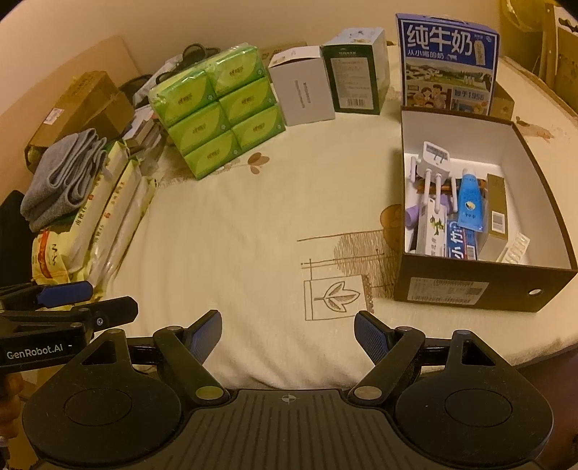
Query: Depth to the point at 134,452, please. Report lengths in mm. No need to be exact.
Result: The distance from the camera to the point at 134,452 is 34 millimeters.
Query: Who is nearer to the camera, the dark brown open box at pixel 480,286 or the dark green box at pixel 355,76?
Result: Between the dark brown open box at pixel 480,286 and the dark green box at pixel 355,76, the one that comes first in depth is the dark brown open box.
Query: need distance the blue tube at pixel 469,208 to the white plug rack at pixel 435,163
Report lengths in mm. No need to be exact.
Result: The blue tube at pixel 469,208 and the white plug rack at pixel 435,163 are 98 millimeters apart.
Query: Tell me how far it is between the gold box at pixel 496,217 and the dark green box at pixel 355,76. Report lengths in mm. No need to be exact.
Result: The segment joining the gold box at pixel 496,217 and the dark green box at pixel 355,76 has a length of 477 millimeters.
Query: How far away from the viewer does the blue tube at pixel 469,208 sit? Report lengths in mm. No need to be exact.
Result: The blue tube at pixel 469,208 appears at a camera distance of 364 millimeters.
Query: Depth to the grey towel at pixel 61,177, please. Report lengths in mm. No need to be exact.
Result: The camera's distance to the grey towel at pixel 61,177 comes out to 423 millimeters.
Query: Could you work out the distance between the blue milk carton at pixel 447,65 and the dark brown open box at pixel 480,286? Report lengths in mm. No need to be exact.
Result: As the crow flies, the blue milk carton at pixel 447,65 to the dark brown open box at pixel 480,286 is 474 millimeters.
